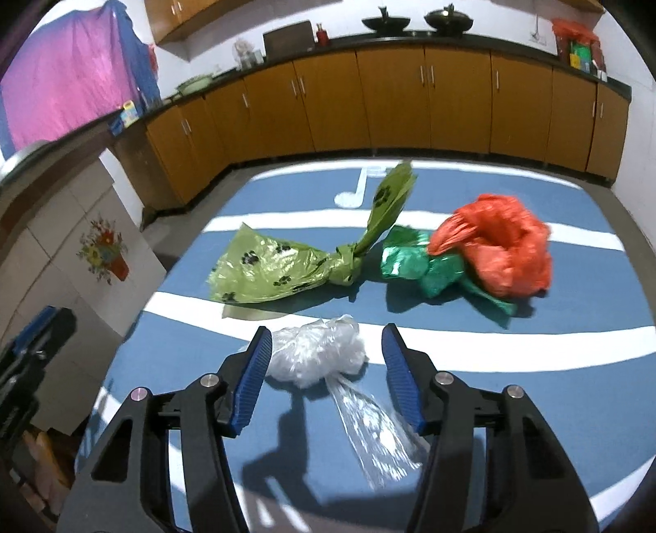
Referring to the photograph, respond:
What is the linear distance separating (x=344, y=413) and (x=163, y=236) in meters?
1.668

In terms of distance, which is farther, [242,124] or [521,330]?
[242,124]

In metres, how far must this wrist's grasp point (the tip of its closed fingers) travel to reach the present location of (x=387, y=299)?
0.061

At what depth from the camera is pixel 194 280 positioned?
234 millimetres

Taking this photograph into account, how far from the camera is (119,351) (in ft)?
0.598

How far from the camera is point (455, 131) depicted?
1.169 meters

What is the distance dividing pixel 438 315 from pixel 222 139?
1.944 meters

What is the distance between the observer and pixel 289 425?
4.91 inches

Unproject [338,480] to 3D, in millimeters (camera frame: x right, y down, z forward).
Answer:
(5, 112, 97)

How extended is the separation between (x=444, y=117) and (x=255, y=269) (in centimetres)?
144.3

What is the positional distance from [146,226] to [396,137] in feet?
6.197

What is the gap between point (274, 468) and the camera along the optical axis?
0.106 meters

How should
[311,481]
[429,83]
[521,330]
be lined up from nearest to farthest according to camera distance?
[311,481] → [521,330] → [429,83]

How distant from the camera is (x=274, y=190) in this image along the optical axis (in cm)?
33.2

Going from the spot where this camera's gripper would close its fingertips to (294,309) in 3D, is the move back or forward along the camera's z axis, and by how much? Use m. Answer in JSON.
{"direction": "forward", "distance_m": 0.055}

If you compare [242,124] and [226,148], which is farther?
[226,148]

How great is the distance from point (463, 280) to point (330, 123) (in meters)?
1.496

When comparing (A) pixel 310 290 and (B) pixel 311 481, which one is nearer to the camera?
(B) pixel 311 481

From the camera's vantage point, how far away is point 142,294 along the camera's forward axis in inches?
26.23

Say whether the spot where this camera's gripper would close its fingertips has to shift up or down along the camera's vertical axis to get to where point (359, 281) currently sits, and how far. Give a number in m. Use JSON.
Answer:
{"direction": "up", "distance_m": 0.025}

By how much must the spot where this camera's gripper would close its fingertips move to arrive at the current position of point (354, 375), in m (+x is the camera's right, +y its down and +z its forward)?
(0.015, 0.028, 0.011)

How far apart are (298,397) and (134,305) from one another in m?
0.759

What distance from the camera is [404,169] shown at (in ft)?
0.474

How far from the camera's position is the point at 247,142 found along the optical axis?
62.57 inches

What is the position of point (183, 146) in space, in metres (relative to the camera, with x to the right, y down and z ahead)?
(-0.938, -0.775, 1.308)

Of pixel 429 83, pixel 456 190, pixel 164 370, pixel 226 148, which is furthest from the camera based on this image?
pixel 226 148

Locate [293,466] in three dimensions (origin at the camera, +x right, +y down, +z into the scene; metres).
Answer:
(-0.019, 0.110, 0.106)
